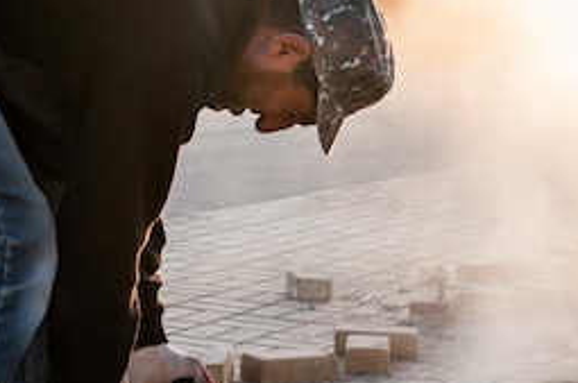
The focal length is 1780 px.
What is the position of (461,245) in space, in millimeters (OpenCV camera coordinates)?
(1039, 329, 10741)

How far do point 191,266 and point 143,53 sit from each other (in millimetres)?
6067

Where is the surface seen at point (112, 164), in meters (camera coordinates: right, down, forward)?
(-0.36, -0.06, 3.62)

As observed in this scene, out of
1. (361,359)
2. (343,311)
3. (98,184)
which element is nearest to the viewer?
(98,184)

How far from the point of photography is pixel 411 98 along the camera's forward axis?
1047 inches

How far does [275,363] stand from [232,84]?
2782 mm

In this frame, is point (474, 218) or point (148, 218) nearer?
point (148, 218)

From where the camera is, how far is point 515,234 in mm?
11290

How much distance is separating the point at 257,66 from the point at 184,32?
0.30m

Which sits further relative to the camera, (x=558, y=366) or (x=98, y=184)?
(x=558, y=366)

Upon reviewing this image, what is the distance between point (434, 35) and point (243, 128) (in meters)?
20.5

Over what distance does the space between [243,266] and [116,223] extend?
607 cm

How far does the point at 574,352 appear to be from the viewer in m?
7.64

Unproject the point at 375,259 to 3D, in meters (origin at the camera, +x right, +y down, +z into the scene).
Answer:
(0.49, 0.39, 10.16)

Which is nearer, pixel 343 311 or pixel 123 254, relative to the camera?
pixel 123 254

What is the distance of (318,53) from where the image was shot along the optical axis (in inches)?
155

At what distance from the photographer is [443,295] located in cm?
848

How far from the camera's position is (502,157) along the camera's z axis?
16.8 m

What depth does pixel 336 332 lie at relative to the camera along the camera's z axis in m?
7.28

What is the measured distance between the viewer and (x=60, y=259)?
12.6 feet

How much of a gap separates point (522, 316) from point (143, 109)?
5.02 metres

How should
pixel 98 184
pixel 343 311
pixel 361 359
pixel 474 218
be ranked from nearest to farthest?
pixel 98 184 < pixel 361 359 < pixel 343 311 < pixel 474 218

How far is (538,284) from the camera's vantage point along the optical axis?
29.5 feet
